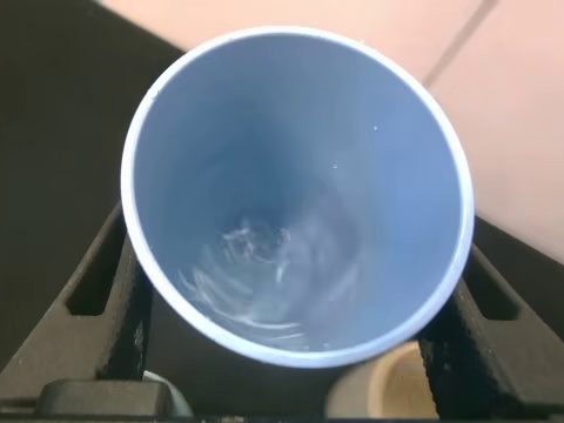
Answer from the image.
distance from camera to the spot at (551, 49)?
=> About 33.7 cm.
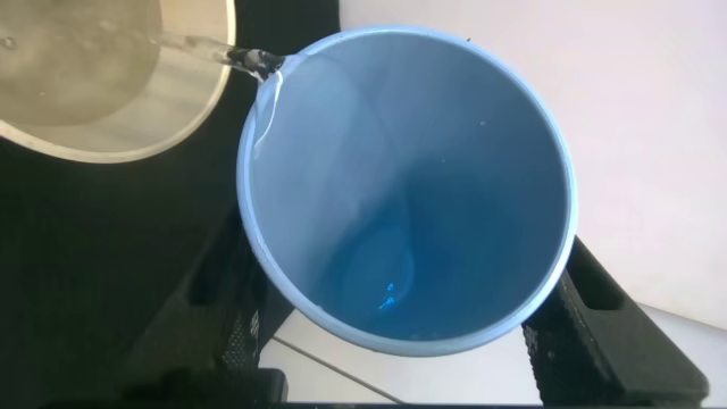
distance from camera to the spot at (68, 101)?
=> About 13.3 cm.
